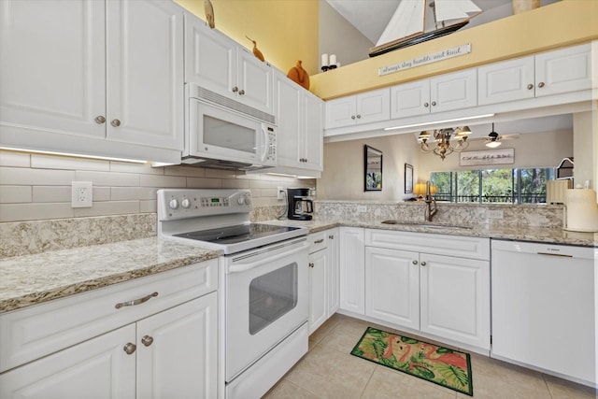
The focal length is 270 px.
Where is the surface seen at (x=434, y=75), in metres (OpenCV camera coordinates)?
(1.09, -1.00, 2.14)

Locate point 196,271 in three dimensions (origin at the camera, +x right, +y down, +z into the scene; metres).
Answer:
(-0.46, 0.32, 1.19)

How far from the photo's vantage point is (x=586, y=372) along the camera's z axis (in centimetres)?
154

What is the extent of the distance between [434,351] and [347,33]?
381cm

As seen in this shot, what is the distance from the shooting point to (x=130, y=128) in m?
1.24

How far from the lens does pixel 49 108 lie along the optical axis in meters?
1.00

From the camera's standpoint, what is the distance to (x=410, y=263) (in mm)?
2088

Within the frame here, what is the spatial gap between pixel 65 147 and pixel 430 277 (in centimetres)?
228

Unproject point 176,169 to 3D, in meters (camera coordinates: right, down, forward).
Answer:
(-0.81, -0.20, 1.76)

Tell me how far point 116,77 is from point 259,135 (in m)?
0.86

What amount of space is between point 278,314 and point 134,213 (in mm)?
1042

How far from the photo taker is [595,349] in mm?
1509

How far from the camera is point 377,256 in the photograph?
2.24m

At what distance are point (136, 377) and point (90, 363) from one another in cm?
19

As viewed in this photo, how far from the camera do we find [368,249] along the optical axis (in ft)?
7.48

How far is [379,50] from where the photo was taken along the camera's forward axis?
2400mm

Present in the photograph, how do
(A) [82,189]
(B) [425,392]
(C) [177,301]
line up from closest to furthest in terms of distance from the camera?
1. (C) [177,301]
2. (A) [82,189]
3. (B) [425,392]

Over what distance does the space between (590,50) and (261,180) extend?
241 cm

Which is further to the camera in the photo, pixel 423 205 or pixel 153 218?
pixel 423 205

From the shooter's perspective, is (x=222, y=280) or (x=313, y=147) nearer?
(x=222, y=280)

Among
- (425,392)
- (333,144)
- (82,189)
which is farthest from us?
(333,144)

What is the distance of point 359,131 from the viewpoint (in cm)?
255

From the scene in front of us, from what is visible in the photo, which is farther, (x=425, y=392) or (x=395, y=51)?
(x=395, y=51)
